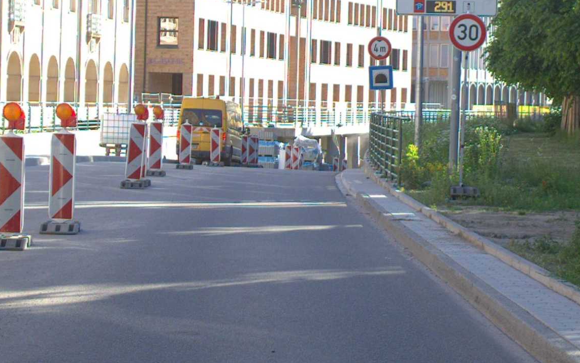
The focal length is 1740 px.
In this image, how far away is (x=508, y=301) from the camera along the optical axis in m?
12.9

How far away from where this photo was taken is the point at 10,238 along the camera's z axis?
18.3 m

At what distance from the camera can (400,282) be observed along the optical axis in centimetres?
1583

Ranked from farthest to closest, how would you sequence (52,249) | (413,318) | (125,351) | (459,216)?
(459,216)
(52,249)
(413,318)
(125,351)

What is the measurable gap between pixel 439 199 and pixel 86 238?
7.85 meters

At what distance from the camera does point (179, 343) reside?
37.3 feet

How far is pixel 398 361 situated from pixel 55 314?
3.17 metres

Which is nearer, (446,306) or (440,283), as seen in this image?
(446,306)

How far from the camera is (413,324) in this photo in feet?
41.4

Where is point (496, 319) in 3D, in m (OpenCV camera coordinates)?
(1.53, 1.01, 12.96)

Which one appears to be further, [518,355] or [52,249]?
[52,249]

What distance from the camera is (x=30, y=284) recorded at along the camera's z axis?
14.9 meters

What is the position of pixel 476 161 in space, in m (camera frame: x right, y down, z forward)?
(3.42, -0.36, 32.03)

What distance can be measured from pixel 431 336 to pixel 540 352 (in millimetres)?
1063

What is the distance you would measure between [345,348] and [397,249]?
815cm

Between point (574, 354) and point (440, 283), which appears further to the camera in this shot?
point (440, 283)

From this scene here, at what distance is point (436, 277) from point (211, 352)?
5.50m

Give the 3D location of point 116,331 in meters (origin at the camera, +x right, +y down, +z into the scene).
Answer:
(-1.19, 1.02, 11.95)

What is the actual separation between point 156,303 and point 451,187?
13.5m

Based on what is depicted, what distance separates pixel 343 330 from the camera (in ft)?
40.2

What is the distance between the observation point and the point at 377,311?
528 inches

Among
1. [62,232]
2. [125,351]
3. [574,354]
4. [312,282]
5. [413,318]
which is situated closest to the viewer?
[574,354]

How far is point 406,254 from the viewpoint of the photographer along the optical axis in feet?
62.0
